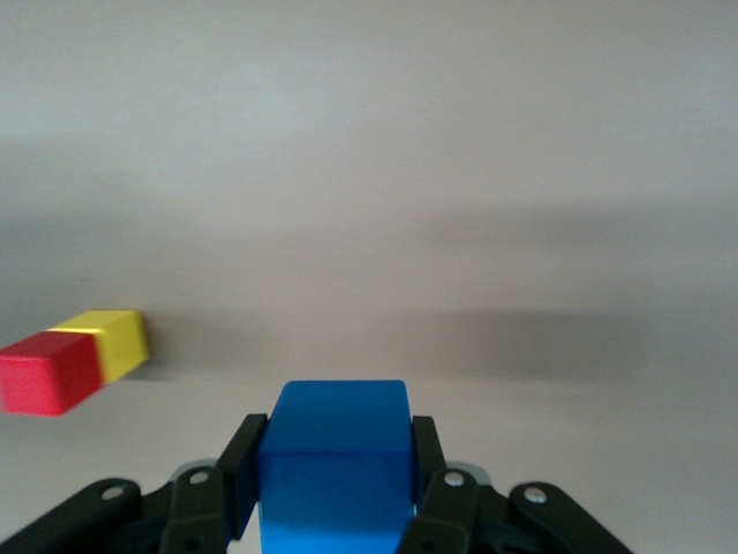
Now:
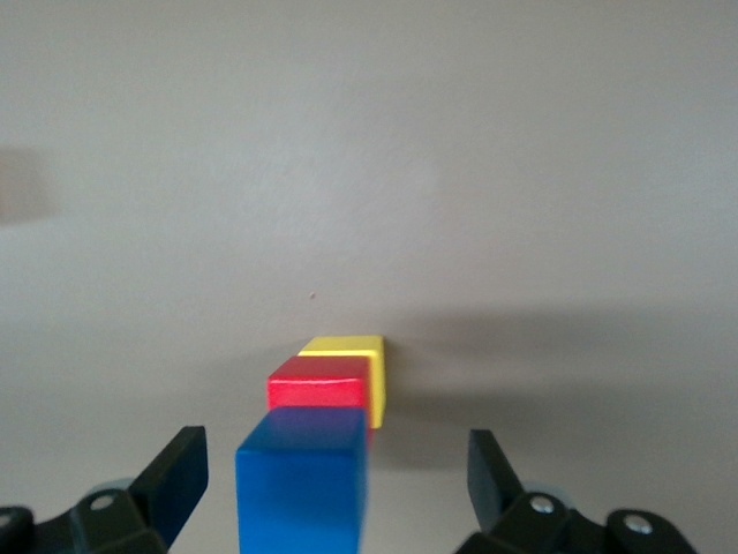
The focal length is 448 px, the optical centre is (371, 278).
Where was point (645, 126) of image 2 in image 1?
[320, 146]
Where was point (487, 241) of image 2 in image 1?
[204, 241]
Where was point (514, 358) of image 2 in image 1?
[235, 332]
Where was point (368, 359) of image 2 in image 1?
[93, 336]
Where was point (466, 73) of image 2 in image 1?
[172, 98]
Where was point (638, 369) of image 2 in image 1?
[327, 344]
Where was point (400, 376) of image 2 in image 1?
[154, 342]
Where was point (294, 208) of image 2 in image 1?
[58, 210]
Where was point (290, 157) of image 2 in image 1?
[47, 168]
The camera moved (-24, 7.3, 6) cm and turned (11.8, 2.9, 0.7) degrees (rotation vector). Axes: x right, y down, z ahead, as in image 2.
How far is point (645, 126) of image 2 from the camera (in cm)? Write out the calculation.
Match in image 1: (320, 146)
Lens distortion: small
Without the rotation = (320, 146) rotated by (-11.8, -2.9, -0.7) degrees = (298, 242)
Disparity in x = 298 - 645 = -347 px
Pixels from centre = 298 - 371 = -73 px
Depth = (focal length · move right - pixels from centre · move ahead) / disparity = (448 · (-24) - (-73) · 6) / (-347) = (-10752 - (-438)) / (-347) = -10314 / (-347) = 29.7 cm
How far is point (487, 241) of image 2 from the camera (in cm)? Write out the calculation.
Match in image 1: (204, 241)
Lens distortion: small
Without the rotation = (204, 241) rotated by (-11.8, -2.9, -0.7) degrees = (177, 336)
Disparity in x = 177 - 487 = -310 px
Pixels from centre = 177 - 371 = -194 px
Depth = (focal length · move right - pixels from centre · move ahead) / disparity = (448 · (-24) - (-194) · 6) / (-310) = (-10752 - (-1164)) / (-310) = -9588 / (-310) = 30.9 cm
